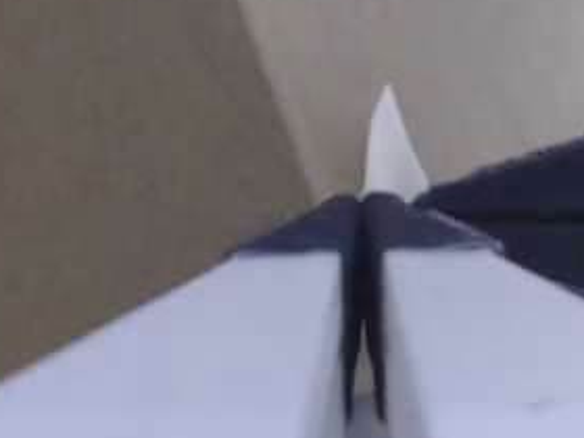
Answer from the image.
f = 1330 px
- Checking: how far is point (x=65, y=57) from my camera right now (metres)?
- It's 0.201 metres away.
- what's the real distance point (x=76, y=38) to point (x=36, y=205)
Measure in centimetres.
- roughly 2.6 centimetres
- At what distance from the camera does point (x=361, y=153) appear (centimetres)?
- About 19.2 centimetres from the camera.
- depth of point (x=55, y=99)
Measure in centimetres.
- That's 20.2 centimetres.
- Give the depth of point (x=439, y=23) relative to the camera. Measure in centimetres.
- 23.0 centimetres from the camera.
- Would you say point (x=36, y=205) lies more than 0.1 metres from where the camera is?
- yes
